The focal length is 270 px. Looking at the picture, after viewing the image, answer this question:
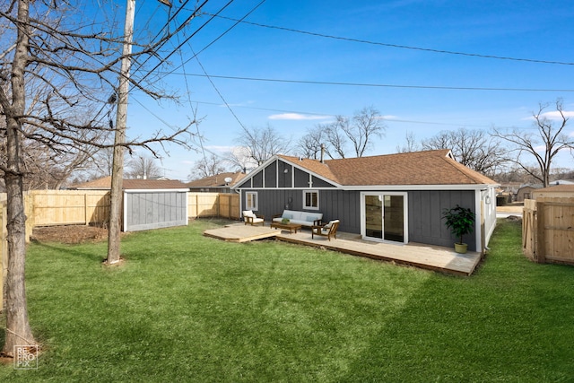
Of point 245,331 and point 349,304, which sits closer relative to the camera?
point 245,331

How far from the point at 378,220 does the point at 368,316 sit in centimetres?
668

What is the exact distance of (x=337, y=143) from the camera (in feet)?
139

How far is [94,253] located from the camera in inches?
346

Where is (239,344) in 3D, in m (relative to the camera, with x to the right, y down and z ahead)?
(-0.68, 2.18, 3.89)

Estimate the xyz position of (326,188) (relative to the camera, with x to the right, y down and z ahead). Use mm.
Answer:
(1820, -125, 12797)

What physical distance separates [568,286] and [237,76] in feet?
35.8

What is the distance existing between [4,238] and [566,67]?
16.6 meters

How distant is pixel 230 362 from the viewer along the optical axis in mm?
3484

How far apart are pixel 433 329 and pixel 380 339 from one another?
0.94m

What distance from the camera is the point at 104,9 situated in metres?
3.69

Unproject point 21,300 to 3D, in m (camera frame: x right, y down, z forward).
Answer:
(-3.53, 1.45, 3.65)

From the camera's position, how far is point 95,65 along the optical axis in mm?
3947

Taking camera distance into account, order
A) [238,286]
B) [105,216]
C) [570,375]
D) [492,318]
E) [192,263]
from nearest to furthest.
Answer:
[570,375]
[492,318]
[238,286]
[192,263]
[105,216]

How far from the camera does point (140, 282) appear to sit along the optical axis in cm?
632

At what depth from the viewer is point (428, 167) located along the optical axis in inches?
424

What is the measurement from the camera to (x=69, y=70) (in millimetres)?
3658

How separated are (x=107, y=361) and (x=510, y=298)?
691cm

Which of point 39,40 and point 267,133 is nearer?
point 39,40

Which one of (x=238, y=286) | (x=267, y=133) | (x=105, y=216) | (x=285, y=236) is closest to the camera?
(x=238, y=286)

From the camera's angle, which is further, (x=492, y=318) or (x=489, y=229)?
(x=489, y=229)

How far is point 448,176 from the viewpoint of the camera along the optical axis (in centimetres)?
955

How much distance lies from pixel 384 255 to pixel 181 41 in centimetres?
750
